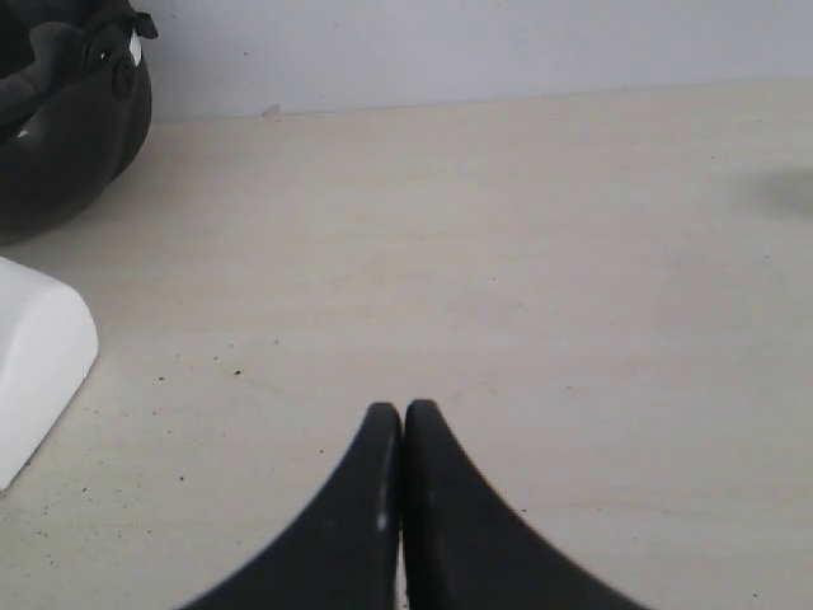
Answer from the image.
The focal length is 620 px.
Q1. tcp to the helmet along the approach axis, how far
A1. 33.7 cm

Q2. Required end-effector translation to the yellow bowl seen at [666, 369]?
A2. not in the image

